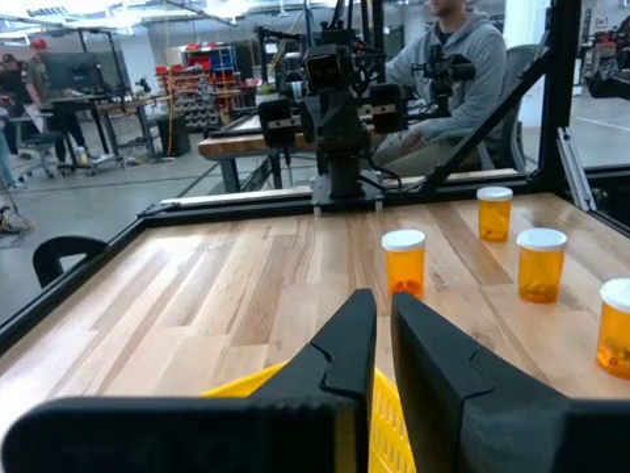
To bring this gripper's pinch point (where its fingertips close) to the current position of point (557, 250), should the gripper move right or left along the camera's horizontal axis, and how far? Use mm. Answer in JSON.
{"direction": "right", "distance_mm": 217}

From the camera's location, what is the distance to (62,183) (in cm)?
484.4

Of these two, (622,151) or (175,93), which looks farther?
(175,93)

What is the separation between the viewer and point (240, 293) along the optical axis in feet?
1.723

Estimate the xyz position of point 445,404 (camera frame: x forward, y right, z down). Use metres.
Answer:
(0.068, 0.021, 0.027)

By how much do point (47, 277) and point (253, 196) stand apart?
365 millimetres

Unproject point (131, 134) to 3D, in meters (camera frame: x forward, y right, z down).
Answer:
(5.414, -2.239, -1.249)

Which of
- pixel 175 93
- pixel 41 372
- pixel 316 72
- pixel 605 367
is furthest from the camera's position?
pixel 175 93

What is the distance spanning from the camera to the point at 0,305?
2556 millimetres

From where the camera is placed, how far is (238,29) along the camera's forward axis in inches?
183.95

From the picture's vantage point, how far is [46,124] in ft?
15.741

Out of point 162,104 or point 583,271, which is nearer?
point 583,271

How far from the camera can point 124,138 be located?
5389 mm

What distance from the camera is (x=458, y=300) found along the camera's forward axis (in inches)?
17.53

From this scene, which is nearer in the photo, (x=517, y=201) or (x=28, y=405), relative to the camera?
(x=28, y=405)

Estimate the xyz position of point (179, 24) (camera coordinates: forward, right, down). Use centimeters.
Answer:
(470.6, -145.4, -228.4)

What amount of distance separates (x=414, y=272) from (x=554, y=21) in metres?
0.493

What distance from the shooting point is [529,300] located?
1.393 ft

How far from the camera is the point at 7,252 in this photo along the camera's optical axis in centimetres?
334.6

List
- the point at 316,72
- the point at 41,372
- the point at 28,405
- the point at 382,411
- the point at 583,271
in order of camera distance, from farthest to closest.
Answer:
the point at 316,72 > the point at 583,271 > the point at 41,372 > the point at 28,405 > the point at 382,411

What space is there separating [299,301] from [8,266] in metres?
3.372

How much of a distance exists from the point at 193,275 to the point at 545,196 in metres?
0.591

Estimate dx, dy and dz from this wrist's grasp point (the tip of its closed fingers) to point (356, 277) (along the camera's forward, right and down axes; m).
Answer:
(0.415, 0.033, 0.031)

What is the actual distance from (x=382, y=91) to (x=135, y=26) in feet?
16.594

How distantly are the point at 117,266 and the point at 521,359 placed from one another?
0.562 metres

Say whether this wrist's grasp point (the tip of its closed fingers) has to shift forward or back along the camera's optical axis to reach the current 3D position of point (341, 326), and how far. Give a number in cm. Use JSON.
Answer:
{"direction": "back", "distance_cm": 2.5}

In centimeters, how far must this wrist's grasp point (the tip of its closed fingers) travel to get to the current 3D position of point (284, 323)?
35.3
